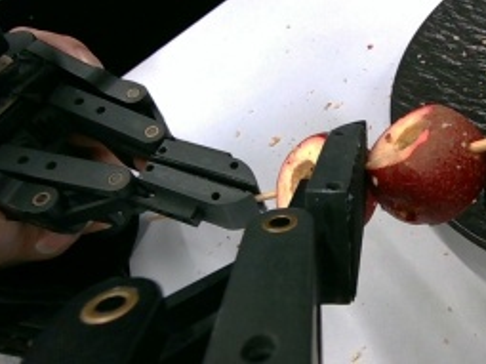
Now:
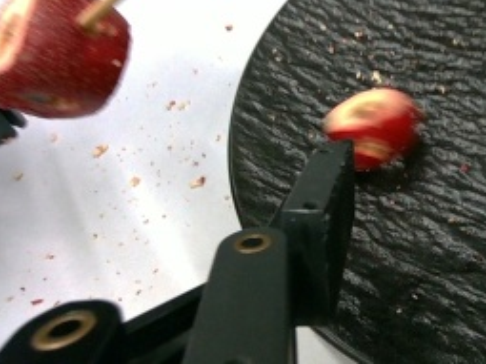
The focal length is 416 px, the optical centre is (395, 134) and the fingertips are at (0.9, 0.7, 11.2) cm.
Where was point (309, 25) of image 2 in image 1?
[445, 37]
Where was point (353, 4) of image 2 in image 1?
[479, 19]
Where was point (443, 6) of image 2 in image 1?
out of view
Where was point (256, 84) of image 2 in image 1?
[407, 81]
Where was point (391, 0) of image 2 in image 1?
out of view
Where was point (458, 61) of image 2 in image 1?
out of view
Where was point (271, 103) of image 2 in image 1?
[420, 94]
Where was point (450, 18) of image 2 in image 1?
out of view
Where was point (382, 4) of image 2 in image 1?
out of view
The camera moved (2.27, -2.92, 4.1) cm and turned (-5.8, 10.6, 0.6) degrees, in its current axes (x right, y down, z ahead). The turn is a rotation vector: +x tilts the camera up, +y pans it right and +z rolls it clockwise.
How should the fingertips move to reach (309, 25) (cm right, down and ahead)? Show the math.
In image 1: (445, 37)
Lens distortion: small
Without the rotation = (445, 37) rotated by (5.8, -10.6, -0.6) degrees = (367, -8)
Parallax in x = 367 − 309 = 58 px
Pixels from centre = 367 − 395 = -28 px
Depth = (focal length × move right − pixels from centre × move ahead) / parallax = (416 × 2.27 − (-28) × 4.1) / 58 = (944.32 − (-114.8)) / 58 = 1059.12 / 58 = 18.3 cm
Right of the camera = (x − centre x) × depth / focal length = (309 − 395) × 18.3 / 416 = -3.8 cm
Down from the camera = (y − centre y) × depth / focal length = (25 − 134) × 18.3 / 416 = -4.8 cm
Offset = (right, down, depth) − fingertips = (-3.8, -4.8, 18.3) − (0.9, 0.7, 11.2) = (-4.7, -5.5, 7.1) cm
Would closing now pinch that exact spot? no
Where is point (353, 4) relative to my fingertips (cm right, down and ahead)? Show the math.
In image 1: (479, 19)
Lens distortion: small
Without the rotation = (479, 19) rotated by (5.8, -10.6, -0.6) degrees = (401, -26)
Parallax in x = 401 − 353 = 48 px
Pixels from centre = 401 − 395 = 6 px
Depth = (focal length × move right − pixels from centre × move ahead) / parallax = (416 × 2.27 − 6 × 4.1) / 48 = (944.32 − 24.6) / 48 = 919.72 / 48 = 19.2 cm
Right of the camera = (x − centre x) × depth / focal length = (353 − 395) × 19.2 / 416 = -1.9 cm
Down from the camera = (y − centre y) × depth / focal length = (4 − 134) × 19.2 / 416 = -6.0 cm
Offset = (right, down, depth) − fingertips = (-1.9, -6.0, 19.2) − (0.9, 0.7, 11.2) = (-2.8, -6.7, 8.0) cm
Would closing now pinch that exact spot? no
